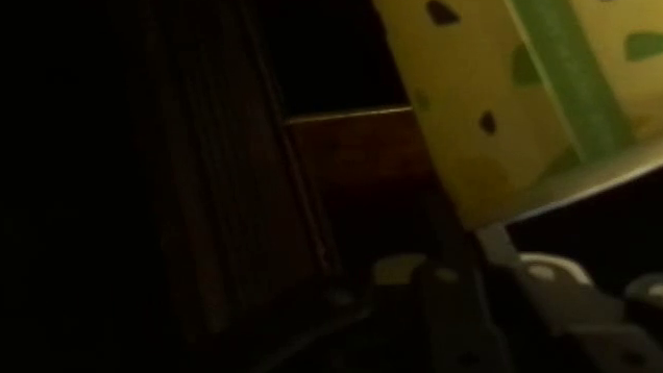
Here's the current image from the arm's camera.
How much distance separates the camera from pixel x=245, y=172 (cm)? About 25.3 cm from the camera.
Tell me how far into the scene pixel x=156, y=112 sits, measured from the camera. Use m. Estimated at 0.261 m.
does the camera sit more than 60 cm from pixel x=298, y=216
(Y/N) N
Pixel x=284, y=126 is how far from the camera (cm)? That's 26.3 cm.
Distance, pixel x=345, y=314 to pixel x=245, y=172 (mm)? Estimated: 143 mm.
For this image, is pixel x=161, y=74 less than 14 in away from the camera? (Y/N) Y
